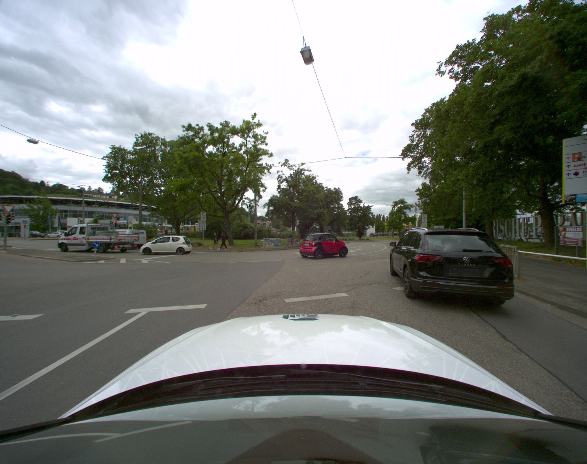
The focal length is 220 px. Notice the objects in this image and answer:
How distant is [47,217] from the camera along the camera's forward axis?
67.8m

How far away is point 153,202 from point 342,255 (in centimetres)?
4012

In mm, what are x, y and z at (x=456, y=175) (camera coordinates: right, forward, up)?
(11034, 15209, 3768)

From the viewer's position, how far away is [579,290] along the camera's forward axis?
543 cm

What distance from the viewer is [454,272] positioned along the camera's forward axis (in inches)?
166

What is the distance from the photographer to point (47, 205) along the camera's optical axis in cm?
6795

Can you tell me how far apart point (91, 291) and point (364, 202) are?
58982 millimetres

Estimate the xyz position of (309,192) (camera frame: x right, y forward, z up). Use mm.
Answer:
(1635, 29954, 5127)

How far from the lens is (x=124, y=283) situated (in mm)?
6847

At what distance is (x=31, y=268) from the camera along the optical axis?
10247 mm

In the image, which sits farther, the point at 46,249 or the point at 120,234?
the point at 46,249

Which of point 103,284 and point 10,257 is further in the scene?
point 10,257

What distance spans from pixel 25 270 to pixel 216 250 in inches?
506

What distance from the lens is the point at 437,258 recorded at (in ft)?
14.2

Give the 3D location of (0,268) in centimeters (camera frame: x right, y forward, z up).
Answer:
(-1388, 1026, -173)

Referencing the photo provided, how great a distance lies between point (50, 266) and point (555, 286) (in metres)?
19.5

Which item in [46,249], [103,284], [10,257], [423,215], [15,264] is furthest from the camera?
[423,215]

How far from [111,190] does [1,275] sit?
33177 mm

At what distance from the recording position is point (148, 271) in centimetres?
895

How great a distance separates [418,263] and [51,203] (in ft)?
342

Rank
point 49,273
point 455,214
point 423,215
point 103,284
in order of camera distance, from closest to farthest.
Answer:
point 103,284
point 49,273
point 423,215
point 455,214

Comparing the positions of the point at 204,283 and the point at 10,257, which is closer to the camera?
the point at 204,283

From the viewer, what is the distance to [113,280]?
24.0ft
